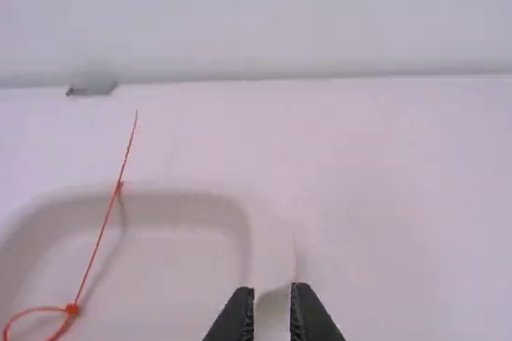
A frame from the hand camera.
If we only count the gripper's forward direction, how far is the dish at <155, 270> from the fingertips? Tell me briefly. 156 mm along the approach axis.
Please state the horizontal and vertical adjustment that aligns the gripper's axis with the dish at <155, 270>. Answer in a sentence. The gripper should go 92 mm to the left and 125 mm down.
